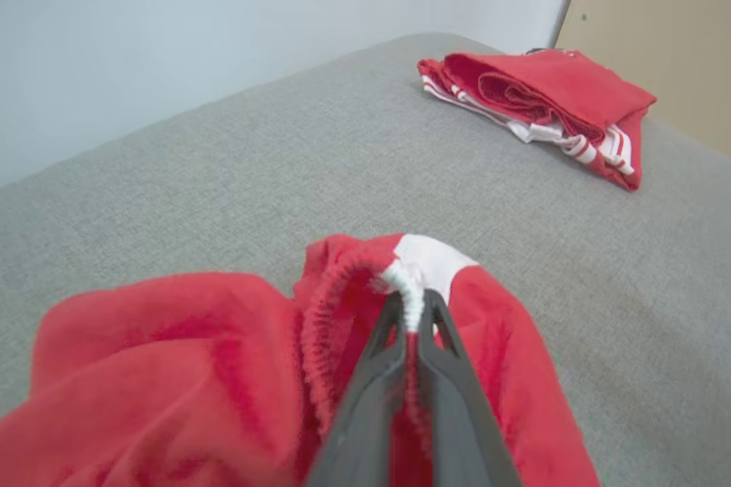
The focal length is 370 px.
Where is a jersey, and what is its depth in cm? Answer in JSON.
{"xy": [553, 100], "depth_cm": 26.6}
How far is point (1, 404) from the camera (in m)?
0.128
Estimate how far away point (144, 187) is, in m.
0.211
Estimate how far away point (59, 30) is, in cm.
28.5
